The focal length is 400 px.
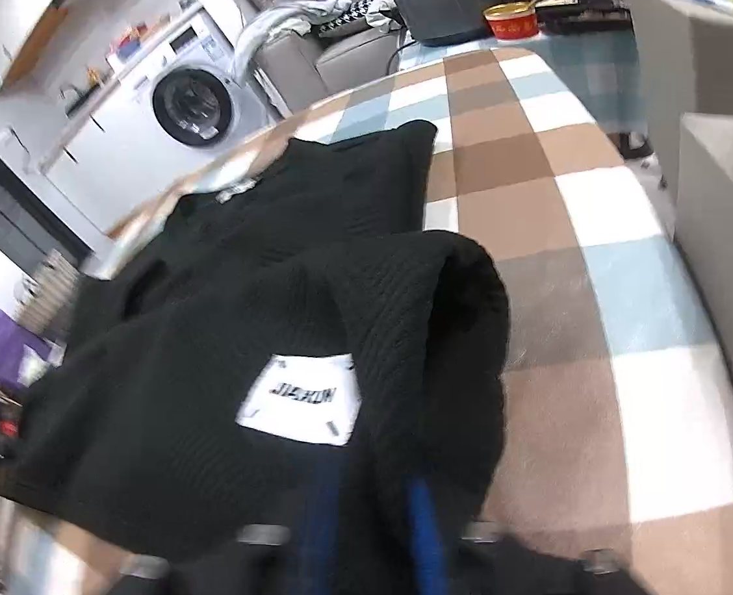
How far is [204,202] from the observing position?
1.505ft

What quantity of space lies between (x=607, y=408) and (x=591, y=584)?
0.315 feet

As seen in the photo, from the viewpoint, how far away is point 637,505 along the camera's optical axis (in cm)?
10.8

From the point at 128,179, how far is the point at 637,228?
322.1 centimetres

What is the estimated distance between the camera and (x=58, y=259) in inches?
58.00

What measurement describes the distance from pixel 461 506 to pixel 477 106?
13.97 inches

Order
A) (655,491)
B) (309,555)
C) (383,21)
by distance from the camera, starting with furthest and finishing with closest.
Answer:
(383,21) > (655,491) > (309,555)

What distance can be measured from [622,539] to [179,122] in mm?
2635

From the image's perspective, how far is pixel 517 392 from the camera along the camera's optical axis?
15.8 cm

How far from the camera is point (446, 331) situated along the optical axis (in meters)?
0.174

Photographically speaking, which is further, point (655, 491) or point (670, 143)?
point (670, 143)

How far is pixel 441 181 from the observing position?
0.910ft

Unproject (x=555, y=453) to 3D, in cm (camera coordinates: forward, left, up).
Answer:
(13.5, -7.5, -5.8)

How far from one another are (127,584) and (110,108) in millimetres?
3007

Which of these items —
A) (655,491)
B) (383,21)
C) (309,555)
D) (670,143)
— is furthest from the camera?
(383,21)

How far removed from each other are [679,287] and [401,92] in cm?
40.6

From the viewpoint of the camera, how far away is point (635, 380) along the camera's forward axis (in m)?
0.136

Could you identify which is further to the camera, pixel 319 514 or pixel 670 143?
pixel 670 143

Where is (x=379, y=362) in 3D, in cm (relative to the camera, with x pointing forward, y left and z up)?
(13.7, -0.5, -2.3)

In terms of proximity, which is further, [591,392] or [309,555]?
[591,392]

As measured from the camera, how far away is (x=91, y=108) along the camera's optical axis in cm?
210.9

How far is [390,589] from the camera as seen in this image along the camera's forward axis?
0.110 metres

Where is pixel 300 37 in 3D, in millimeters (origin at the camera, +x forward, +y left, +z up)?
(1584, 301, 1245)
